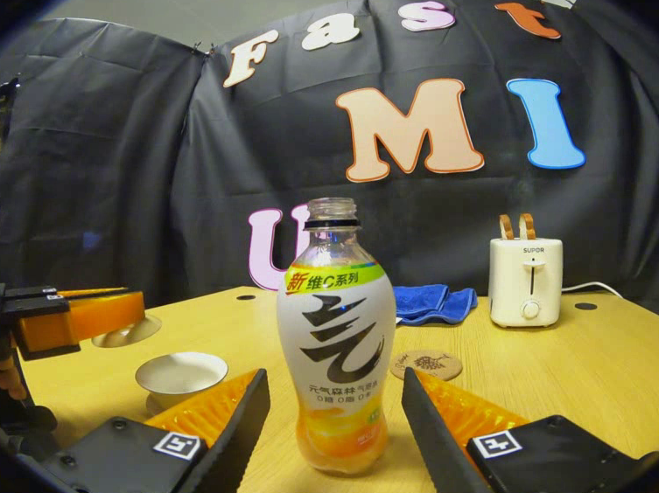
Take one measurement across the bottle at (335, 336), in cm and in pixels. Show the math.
Actual span ≈ 5.8 cm
Edges: (280, 336), (393, 336)
Span in the image = 393 - 280 = 113 px
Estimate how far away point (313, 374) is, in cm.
13.2
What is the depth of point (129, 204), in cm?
94.1
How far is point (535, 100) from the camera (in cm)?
65.2
